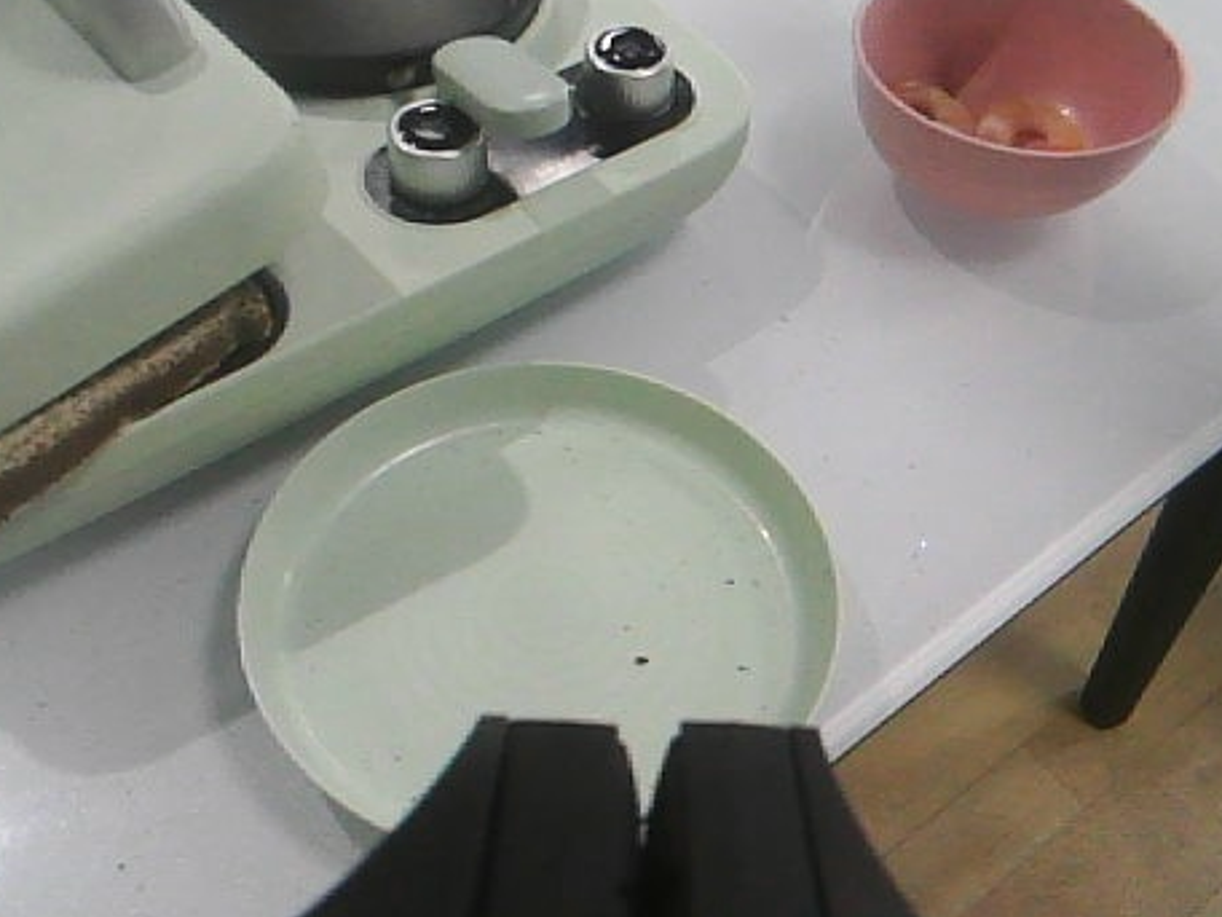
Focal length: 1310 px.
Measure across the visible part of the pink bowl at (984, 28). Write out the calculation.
Actual size ≈ 13.0 cm
Edges: (858, 88), (1183, 88)
Apparent size = 1183 − 858 = 325 px
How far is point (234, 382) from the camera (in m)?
0.40
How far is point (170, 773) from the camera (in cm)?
38.6
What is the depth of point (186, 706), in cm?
39.9
